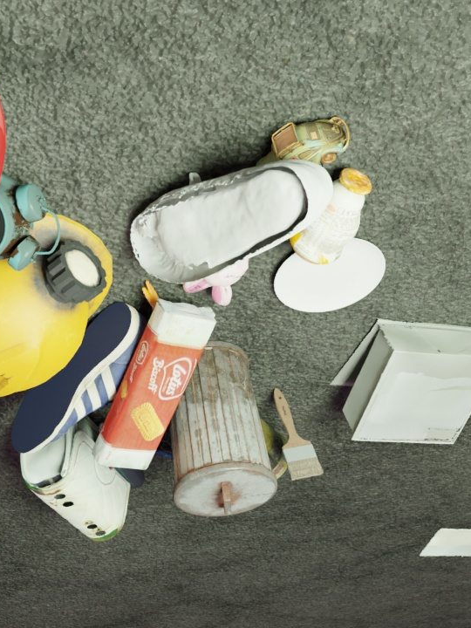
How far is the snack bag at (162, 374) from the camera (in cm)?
97.0
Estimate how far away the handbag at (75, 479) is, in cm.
117.0
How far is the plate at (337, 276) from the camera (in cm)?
97.0
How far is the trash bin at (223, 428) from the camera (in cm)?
104.5
